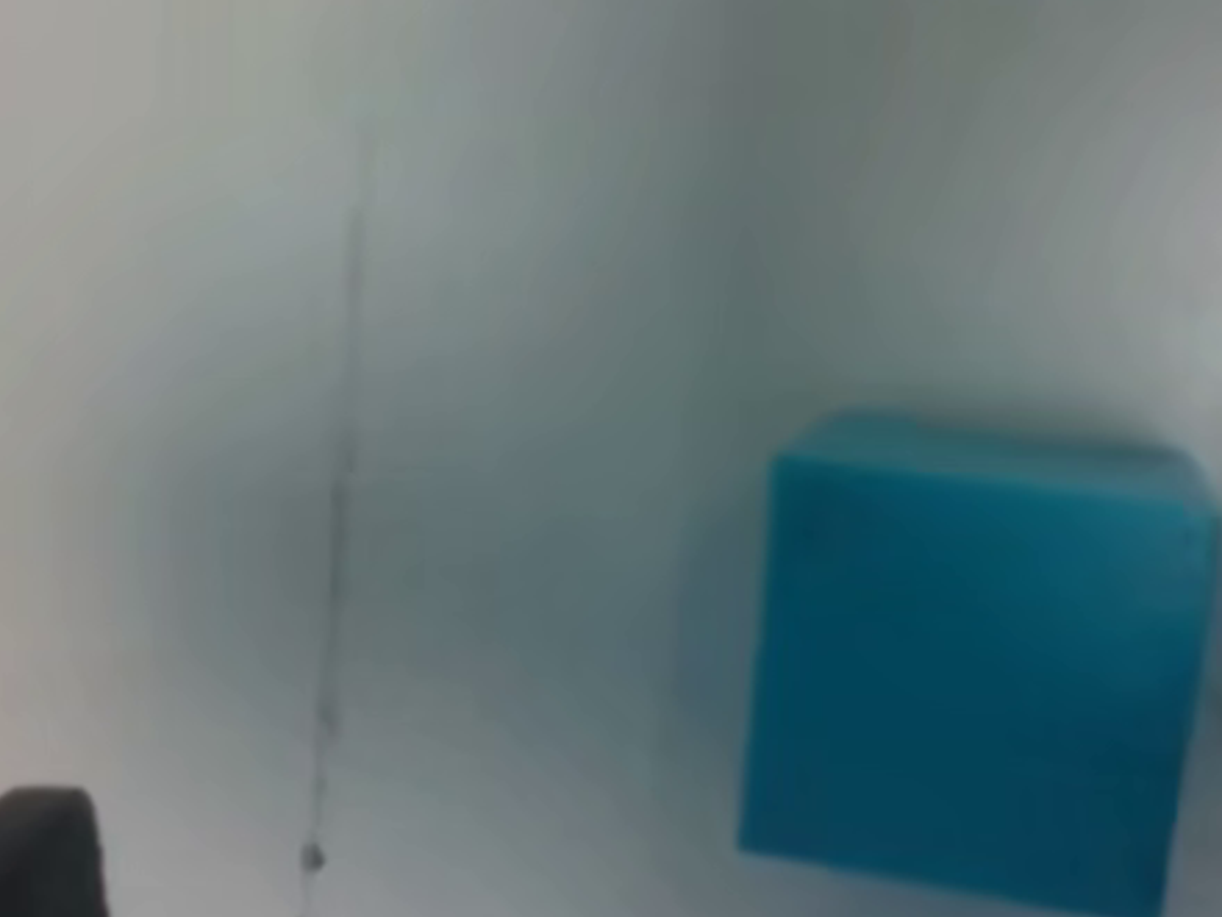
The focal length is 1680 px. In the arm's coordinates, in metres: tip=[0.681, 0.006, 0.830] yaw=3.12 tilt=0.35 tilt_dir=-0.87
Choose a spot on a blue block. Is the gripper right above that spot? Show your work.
Blue block: at (992, 607)
Going straight down, the gripper lands at: (801, 682)
Error right in the image ≈ 0.018 m
Error up in the image ≈ 0.008 m
Image right, in the arm's axes = (cos(yaw), sin(yaw)) = (cos(3.12), sin(3.12)) = (-1.000, 0.022)
Image up, in the arm's axes = (-sin(yaw), cos(yaw)) = (-0.022, -1.000)
Move = error right · image right + error up · image up = 0.018 · (-1.000, 0.022) + 0.008 · (-0.022, -1.000) = (-0.018, -0.008) m
Target = tip + move = (0.681, 0.006) + (-0.018, -0.008) = (0.663, -0.002) m
Distance to move = √((-0.018)² + (-0.008)²) = 0.01970 m
Lined up (within 0.02 m)? 0.01970 < 0.02, so yes
